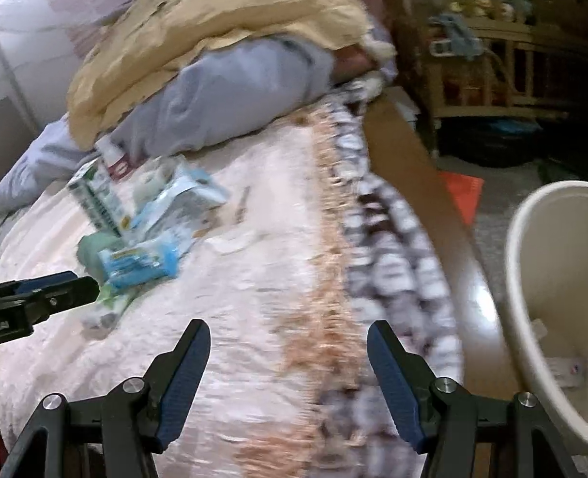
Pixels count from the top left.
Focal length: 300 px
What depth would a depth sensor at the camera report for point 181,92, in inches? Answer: 14.5
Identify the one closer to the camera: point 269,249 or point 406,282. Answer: point 406,282
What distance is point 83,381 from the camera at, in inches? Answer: 7.6
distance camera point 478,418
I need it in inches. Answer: 2.4
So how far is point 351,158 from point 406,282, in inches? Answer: 6.6
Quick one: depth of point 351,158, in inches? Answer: 11.7
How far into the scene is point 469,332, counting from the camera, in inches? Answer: 6.0
